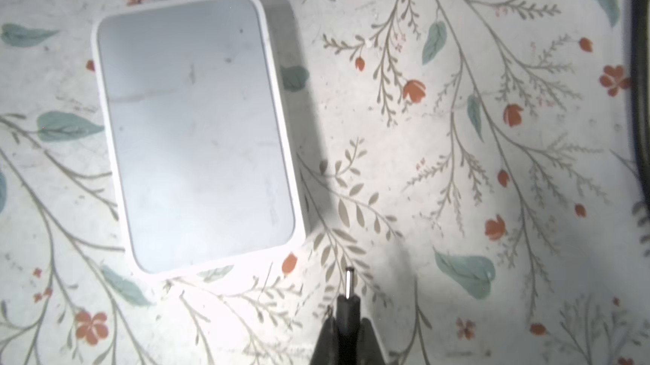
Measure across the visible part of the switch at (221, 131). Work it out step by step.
True size ~ 7.3 cm
Edges: (108, 152), (286, 120)
Size in the image = sqrt((286 - 108)**2 + (152 - 120)**2) = 181 px
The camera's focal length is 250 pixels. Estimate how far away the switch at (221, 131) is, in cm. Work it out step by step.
Depth = focal length * true size / size in the image = 250 * 7.3 / 181 = 10.1 cm
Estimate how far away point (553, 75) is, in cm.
13.5
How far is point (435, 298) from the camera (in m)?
0.127
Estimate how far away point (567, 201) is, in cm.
13.3
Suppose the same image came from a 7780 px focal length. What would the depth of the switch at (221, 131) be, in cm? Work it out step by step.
Depth = focal length * true size / size in the image = 7780 * 7.3 / 181 = 313.8 cm
